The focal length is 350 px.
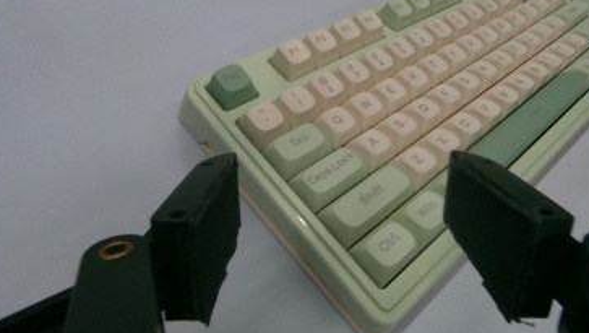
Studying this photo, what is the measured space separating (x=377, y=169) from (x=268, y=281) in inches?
2.65

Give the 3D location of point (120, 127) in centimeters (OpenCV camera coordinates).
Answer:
(-9.5, -2.1, 19.5)

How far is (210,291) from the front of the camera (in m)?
0.077

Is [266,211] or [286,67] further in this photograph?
[286,67]

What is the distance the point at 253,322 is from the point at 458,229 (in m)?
0.088

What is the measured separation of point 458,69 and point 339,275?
145 millimetres

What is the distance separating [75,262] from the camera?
15.1 cm

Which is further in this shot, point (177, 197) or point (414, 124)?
point (414, 124)

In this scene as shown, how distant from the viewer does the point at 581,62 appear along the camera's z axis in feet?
0.699

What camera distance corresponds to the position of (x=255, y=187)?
0.508ft

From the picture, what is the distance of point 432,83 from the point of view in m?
0.193

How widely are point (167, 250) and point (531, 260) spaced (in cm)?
7.1

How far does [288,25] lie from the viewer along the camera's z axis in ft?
0.869

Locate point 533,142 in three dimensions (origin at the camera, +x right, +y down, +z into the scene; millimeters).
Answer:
(125, -13, 178)

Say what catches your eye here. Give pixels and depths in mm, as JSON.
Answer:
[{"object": "keyboard", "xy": [416, 114], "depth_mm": 173}]

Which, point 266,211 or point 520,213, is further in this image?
point 266,211

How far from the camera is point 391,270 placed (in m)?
0.128

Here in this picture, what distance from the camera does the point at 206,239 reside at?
0.247 ft
